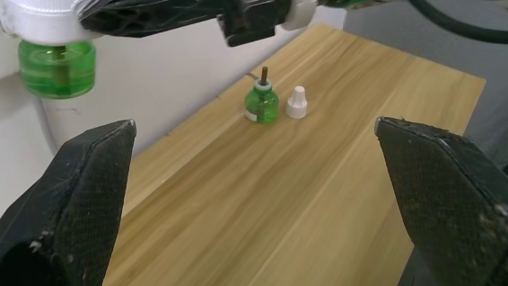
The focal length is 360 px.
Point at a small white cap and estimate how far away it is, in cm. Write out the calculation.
Location: (298, 102)
Edge pixels: (297, 86), (297, 118)
Size in pixels = 118 − 86 = 32 px
Real size ≈ 4.3 cm
Depth = focal length × real size ÷ size in pixels = 360 × 4.3 ÷ 32 = 48.4 cm
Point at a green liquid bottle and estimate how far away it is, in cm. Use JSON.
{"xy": [56, 69], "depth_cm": 20.3}
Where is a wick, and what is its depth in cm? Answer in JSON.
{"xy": [261, 103], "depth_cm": 46.8}
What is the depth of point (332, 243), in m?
0.35
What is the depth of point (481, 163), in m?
0.07
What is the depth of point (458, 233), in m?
0.07
